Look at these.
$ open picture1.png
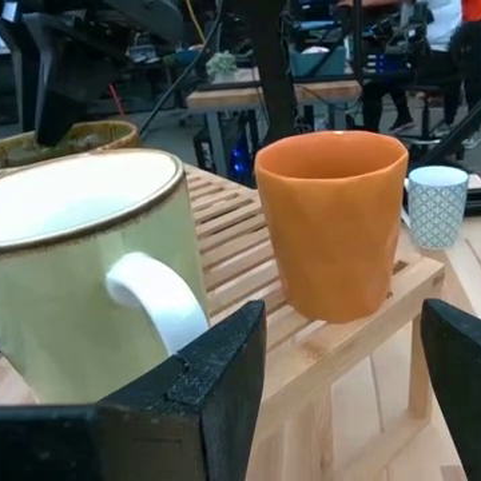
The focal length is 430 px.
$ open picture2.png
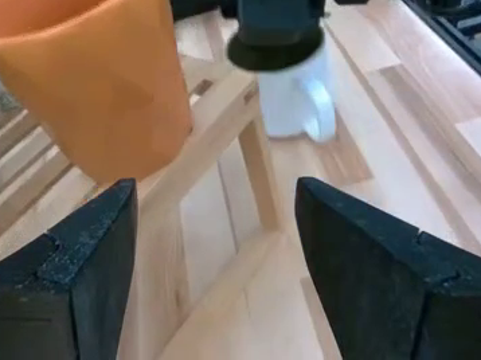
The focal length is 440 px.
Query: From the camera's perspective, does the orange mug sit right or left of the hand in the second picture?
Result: left
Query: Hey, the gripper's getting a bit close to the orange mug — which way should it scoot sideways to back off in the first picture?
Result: left
